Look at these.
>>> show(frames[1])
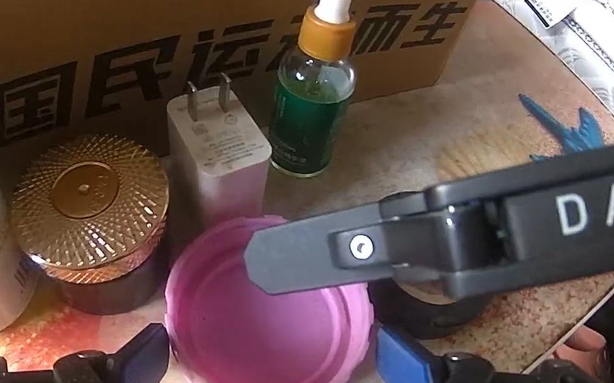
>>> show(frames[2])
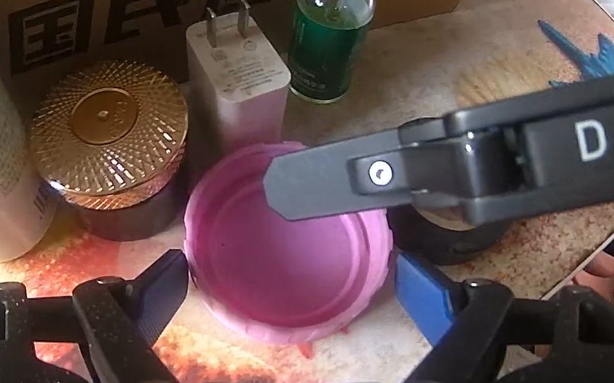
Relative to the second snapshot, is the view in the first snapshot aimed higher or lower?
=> higher
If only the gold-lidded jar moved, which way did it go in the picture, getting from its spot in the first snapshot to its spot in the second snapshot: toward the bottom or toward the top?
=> toward the top
